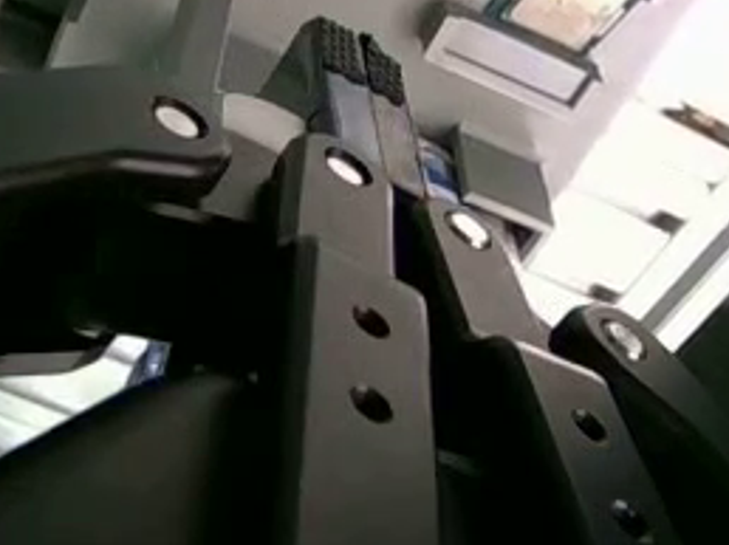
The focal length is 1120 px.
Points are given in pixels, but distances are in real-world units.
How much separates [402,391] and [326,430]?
0.45 inches

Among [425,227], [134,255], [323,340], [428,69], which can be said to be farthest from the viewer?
[428,69]

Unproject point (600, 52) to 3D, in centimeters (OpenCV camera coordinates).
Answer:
(7.8, -7.3, 37.2)

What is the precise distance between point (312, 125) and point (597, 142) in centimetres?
27.5

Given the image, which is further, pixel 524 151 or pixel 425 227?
pixel 524 151

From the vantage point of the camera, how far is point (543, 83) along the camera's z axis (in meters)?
0.370

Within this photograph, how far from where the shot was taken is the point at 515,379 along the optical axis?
102 mm

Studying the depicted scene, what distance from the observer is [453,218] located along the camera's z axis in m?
0.136

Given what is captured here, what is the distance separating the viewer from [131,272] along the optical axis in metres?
0.111

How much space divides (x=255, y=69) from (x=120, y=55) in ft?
0.161

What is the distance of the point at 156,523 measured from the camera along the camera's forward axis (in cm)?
7.6

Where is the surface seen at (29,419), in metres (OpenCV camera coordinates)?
(-0.144, 0.063, 0.477)

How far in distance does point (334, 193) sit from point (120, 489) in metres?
0.052

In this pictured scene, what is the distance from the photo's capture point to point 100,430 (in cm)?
8.0

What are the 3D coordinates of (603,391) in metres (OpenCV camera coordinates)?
(0.022, 0.011, 0.107)

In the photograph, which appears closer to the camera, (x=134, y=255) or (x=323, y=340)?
(x=323, y=340)

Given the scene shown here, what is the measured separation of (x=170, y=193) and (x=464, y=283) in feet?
0.107

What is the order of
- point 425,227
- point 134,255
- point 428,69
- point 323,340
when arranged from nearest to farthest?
point 323,340
point 134,255
point 425,227
point 428,69

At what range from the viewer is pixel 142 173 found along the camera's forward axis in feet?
0.355

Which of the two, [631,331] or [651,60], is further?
[651,60]

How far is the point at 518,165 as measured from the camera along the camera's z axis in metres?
0.388

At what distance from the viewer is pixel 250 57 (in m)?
0.358
